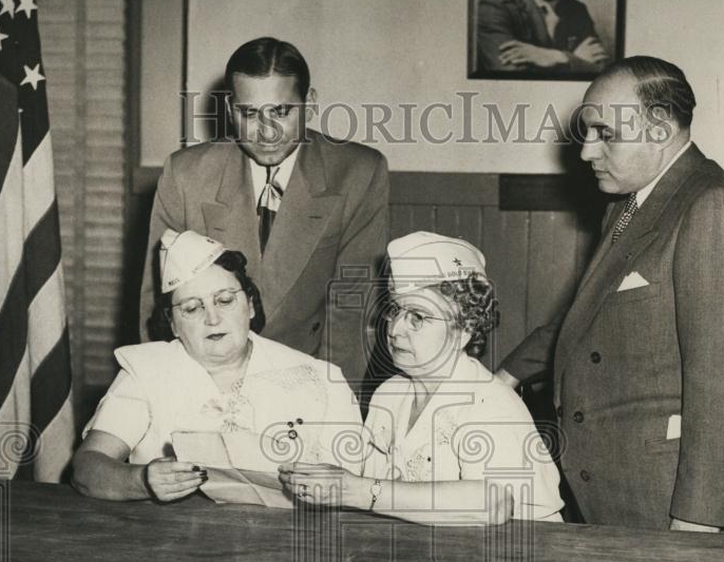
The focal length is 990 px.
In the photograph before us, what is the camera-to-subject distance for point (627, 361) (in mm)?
2265

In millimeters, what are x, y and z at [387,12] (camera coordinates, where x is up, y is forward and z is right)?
(1034, 3856, 102)

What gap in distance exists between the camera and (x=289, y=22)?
154 inches

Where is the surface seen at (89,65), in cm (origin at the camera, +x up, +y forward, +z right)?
(86, 406, -109)

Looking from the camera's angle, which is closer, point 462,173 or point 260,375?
point 260,375

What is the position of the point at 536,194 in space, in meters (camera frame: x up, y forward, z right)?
(0.34, 3.83, 0.68)

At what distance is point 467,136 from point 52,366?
179 centimetres

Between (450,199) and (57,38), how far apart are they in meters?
1.71

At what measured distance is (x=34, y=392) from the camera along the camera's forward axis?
3.23m

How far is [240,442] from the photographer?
6.88 feet

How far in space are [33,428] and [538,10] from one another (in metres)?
2.35

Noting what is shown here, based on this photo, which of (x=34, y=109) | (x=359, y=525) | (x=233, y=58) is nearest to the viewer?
(x=359, y=525)

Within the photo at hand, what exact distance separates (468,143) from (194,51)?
1.13 metres

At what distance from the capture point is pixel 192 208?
8.63ft

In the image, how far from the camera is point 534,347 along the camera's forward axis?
2777 mm

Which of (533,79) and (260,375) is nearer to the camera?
(260,375)

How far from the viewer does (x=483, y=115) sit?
151 inches

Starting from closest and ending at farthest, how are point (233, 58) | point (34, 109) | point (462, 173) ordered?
point (233, 58)
point (34, 109)
point (462, 173)

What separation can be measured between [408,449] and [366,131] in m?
2.08

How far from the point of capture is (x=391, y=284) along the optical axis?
6.99 ft

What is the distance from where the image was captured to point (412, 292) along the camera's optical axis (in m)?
2.10

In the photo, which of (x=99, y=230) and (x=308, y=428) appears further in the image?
(x=99, y=230)

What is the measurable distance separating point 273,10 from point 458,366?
2207 millimetres
